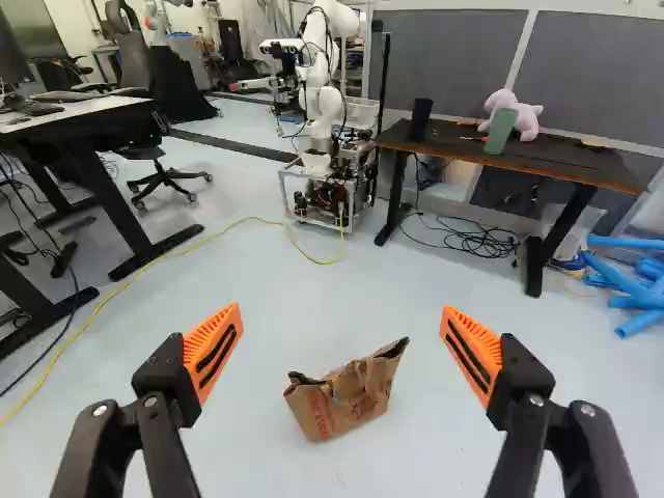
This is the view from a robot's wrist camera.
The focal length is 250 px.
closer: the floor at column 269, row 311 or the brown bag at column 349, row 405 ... The brown bag.
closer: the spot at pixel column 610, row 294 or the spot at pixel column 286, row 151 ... The spot at pixel column 610, row 294.
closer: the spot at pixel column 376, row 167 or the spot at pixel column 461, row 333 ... The spot at pixel column 461, row 333.
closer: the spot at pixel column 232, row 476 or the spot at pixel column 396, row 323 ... The spot at pixel column 232, row 476.
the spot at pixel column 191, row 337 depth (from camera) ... 140 mm.
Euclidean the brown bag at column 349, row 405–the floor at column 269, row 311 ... 597 mm.
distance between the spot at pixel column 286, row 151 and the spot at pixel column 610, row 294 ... 2964 mm.
